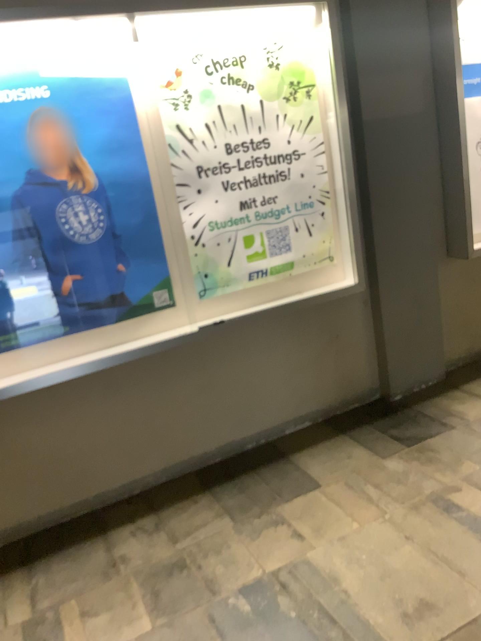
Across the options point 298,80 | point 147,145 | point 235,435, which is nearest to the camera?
point 147,145

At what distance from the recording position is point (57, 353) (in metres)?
2.43

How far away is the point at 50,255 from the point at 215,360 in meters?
0.98

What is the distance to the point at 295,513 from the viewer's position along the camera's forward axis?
237cm

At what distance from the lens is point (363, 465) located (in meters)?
2.63

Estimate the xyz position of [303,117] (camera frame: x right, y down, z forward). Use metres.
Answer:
(0.32, -0.99, 2.74)

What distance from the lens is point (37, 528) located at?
2551 mm

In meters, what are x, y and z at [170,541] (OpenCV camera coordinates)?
(-0.30, 0.98, 2.33)

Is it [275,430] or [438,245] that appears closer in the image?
[275,430]

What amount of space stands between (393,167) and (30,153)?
6.21 ft

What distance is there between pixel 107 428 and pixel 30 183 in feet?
3.92

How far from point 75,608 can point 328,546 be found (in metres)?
1.00

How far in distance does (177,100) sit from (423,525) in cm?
211

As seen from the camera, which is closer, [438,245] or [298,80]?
[298,80]

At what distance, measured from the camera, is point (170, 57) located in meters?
2.41

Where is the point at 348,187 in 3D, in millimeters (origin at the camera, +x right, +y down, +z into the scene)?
(583, -673, 2891)

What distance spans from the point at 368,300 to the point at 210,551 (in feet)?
5.43

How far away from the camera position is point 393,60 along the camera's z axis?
2885 millimetres

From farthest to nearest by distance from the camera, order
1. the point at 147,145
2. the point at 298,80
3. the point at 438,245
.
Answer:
the point at 438,245
the point at 298,80
the point at 147,145

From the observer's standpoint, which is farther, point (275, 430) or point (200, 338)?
point (275, 430)

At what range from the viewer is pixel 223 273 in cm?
271

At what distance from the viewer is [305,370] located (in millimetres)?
3076

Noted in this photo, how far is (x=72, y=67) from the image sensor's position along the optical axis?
7.38 ft
